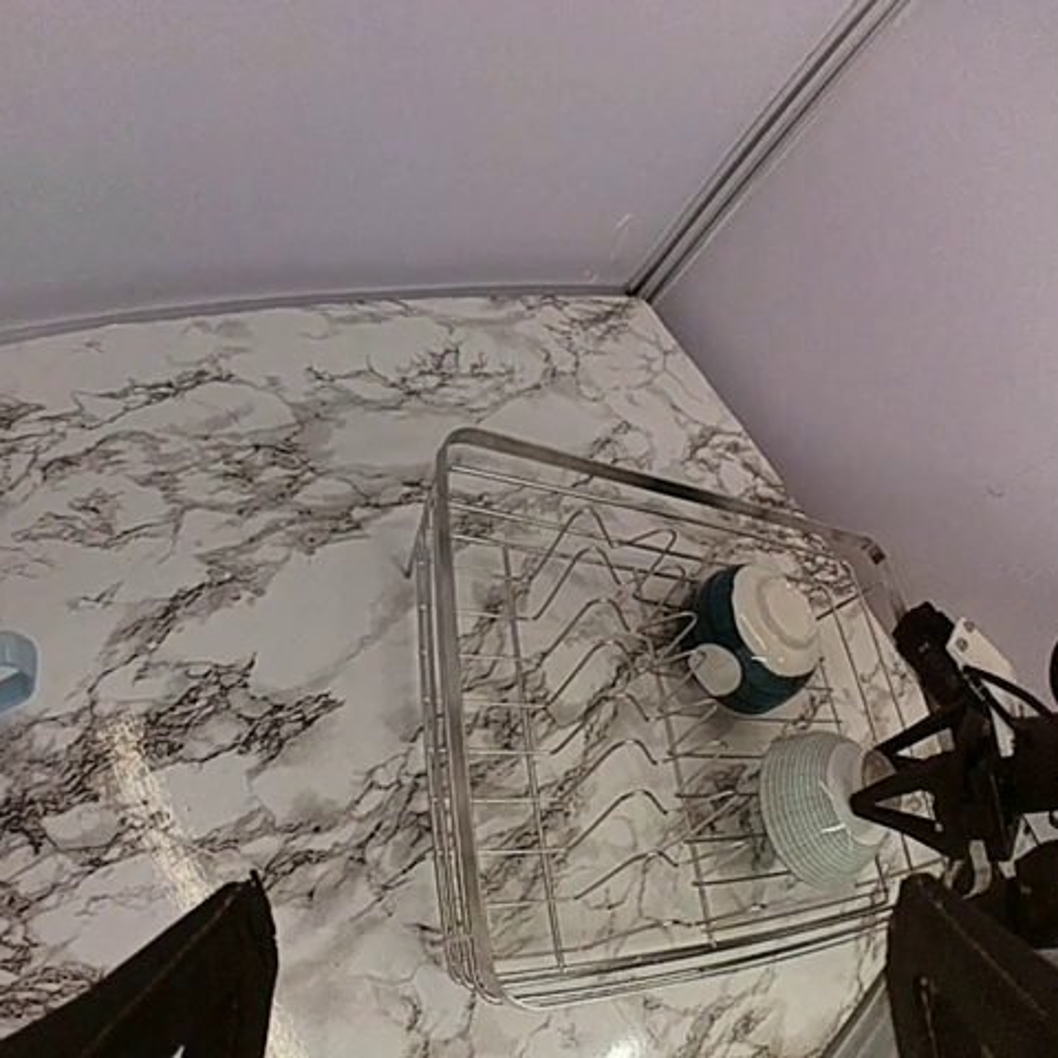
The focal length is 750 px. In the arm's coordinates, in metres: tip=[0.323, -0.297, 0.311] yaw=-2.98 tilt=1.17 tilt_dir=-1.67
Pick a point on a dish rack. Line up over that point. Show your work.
Dish rack: at (609, 869)
Going straight down, the gripper lands at: (264, 987)
Error right in the image ≈ 0.202 m
Error up in the image ≈ 0.093 m
Image right, in the arm's axes = (cos(yaw), sin(yaw)) = (cos(-2.98), sin(-2.98)) = (-0.987, -0.161)
Image up, in the arm's axes = (-sin(yaw), cos(yaw)) = (0.161, -0.987)
Move = error right · image right + error up · image up = 0.202 · (-0.987, -0.161) + 0.093 · (0.161, -0.987) = (-0.184, -0.124) m
New position = tip + move = (0.323, -0.297) + (-0.184, -0.124) = (0.139, -0.421) m
Distance to move = √((-0.184)² + (-0.124)²) = 0.222 m
Lined up before the move (within 0.02 m)? 0.222 ≥ 0.02, so no
